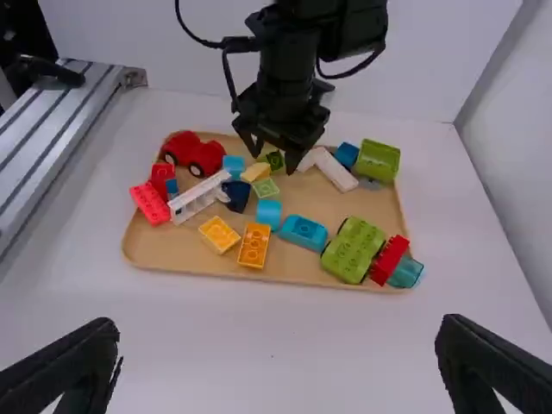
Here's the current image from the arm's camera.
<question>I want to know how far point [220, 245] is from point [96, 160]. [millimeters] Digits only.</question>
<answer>265</answer>
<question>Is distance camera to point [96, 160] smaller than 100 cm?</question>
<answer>yes</answer>
